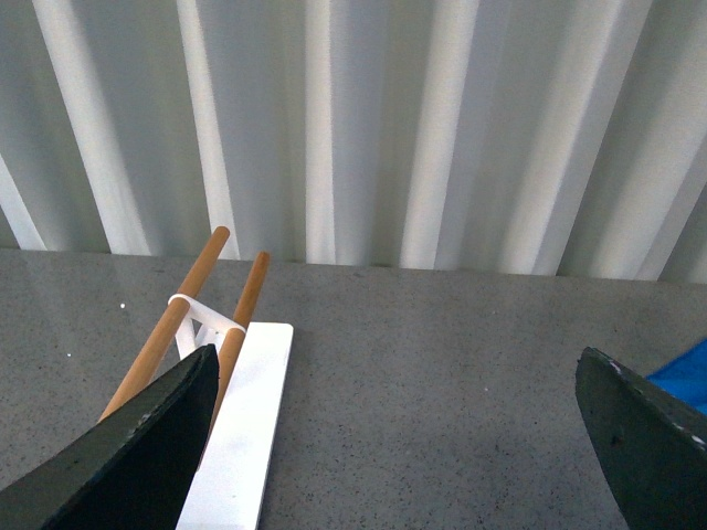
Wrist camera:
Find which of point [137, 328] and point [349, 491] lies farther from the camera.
point [137, 328]
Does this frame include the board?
yes
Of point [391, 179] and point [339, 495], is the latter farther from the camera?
no
